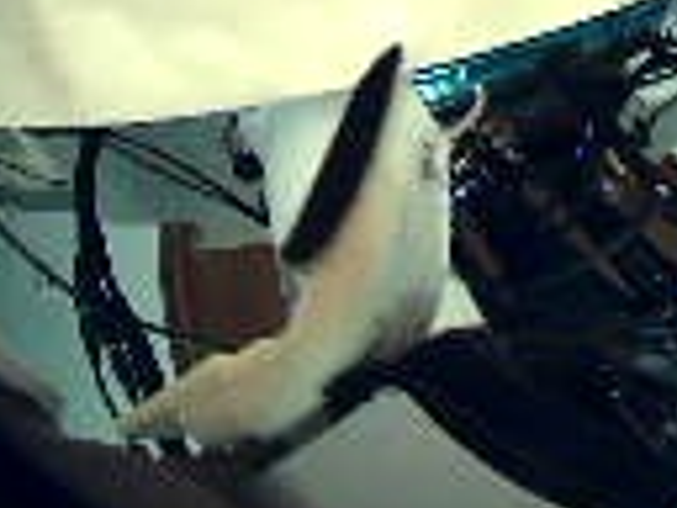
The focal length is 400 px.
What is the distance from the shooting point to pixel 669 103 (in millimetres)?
918

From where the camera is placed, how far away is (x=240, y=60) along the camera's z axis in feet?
0.704

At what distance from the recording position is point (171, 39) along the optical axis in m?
0.197

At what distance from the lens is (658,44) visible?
0.341 metres

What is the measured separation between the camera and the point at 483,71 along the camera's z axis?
329 millimetres

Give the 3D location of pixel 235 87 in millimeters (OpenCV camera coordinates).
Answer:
(-60, -84, 233)

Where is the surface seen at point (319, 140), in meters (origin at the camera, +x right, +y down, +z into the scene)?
(-0.011, -0.064, 0.250)

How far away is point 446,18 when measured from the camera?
0.205 meters

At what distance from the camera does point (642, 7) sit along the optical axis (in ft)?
0.986

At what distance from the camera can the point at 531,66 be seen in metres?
0.339

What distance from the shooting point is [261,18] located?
0.188 m

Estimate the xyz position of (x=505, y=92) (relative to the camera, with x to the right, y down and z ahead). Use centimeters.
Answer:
(15.9, -14.3, 36.9)
